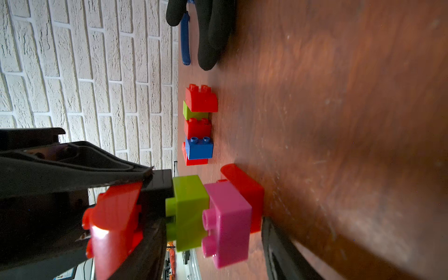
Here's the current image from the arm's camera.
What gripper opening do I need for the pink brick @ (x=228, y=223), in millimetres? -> 25mm
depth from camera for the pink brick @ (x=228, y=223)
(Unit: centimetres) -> 8.0cm
